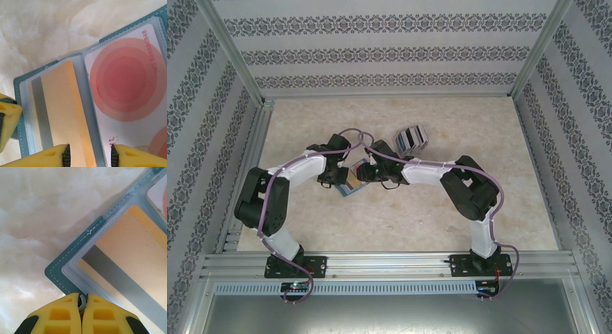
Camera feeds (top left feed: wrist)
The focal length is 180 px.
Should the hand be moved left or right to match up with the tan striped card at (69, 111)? Left.
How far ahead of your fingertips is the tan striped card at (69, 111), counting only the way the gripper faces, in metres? Around 0.045 metres.
